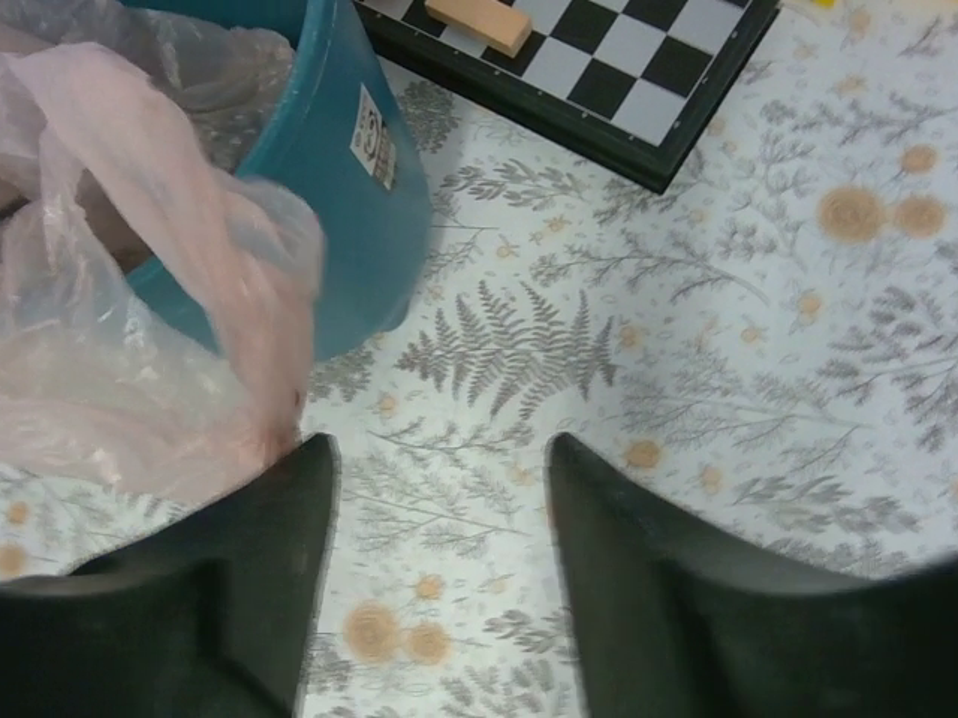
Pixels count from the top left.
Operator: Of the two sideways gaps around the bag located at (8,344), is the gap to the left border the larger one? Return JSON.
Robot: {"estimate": "no"}
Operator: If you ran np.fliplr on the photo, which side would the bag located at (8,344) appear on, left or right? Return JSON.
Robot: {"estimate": "right"}
